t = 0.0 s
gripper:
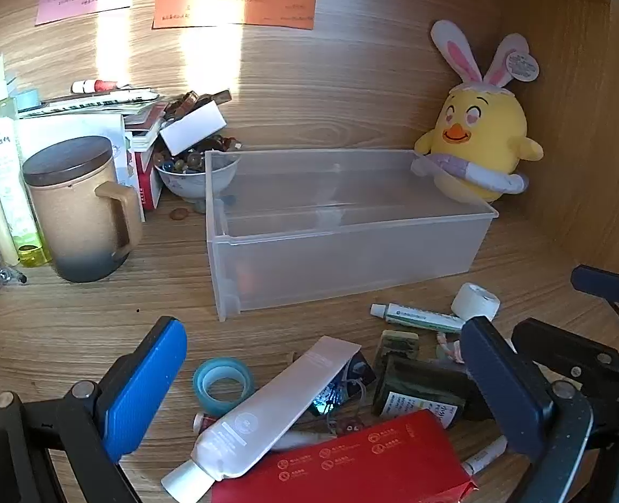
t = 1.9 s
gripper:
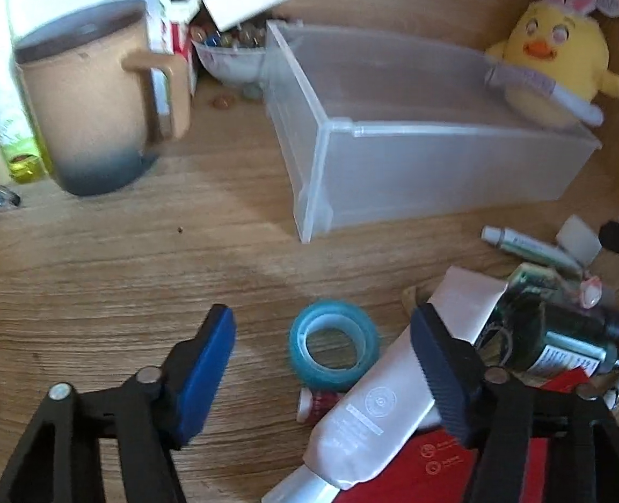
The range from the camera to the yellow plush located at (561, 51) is 24.4 centimeters.
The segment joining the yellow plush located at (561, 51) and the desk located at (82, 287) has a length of 49.3 centimeters.
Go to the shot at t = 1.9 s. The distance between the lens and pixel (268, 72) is 23.3 centimeters.
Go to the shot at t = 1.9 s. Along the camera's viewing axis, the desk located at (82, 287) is 15.1 centimeters out.
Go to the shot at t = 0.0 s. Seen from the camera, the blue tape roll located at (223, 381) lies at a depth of 20.5 centimeters.
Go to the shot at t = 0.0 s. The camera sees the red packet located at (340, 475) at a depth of 13.4 centimeters.
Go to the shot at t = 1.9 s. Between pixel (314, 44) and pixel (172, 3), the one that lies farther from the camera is pixel (314, 44).
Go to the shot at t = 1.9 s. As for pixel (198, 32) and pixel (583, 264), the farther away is pixel (198, 32).
